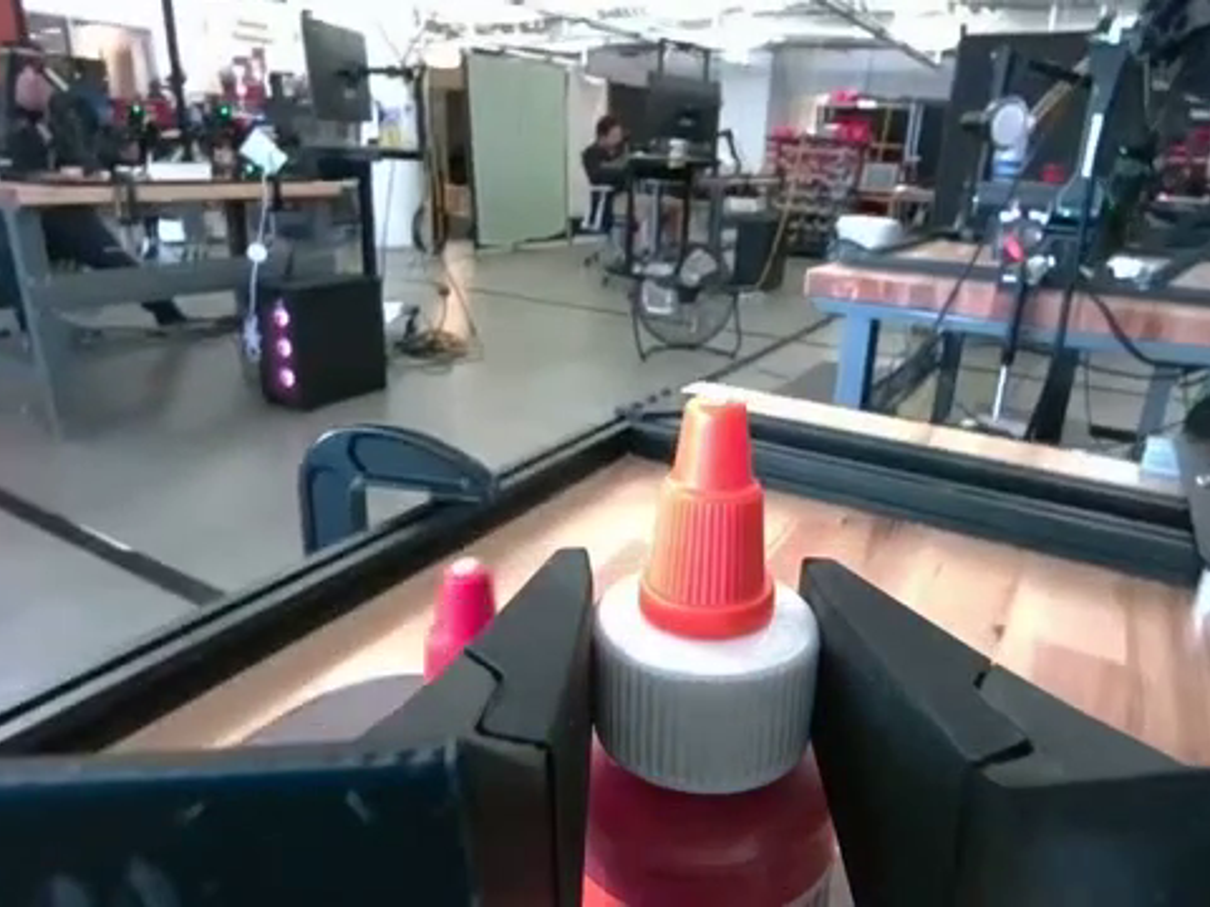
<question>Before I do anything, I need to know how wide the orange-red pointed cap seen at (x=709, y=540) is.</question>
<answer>It measures about 1.2 centimeters.</answer>
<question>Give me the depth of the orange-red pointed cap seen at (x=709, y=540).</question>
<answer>It's about 8.9 centimeters away.</answer>
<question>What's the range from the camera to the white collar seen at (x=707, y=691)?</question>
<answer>Its depth is about 8.5 centimeters.</answer>
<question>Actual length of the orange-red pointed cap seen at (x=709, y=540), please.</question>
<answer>It's about 2.6 centimeters long.</answer>
